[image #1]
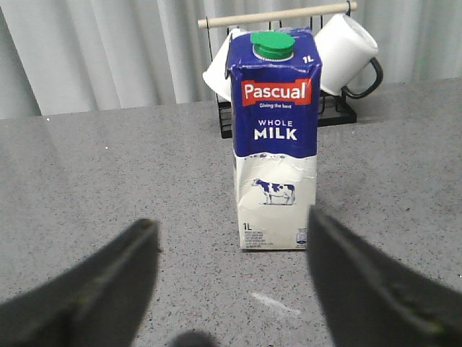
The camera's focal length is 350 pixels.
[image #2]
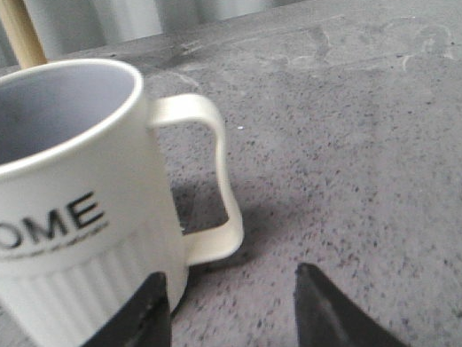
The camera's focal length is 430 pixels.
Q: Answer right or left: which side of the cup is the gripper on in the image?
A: right
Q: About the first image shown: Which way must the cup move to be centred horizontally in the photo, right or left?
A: left
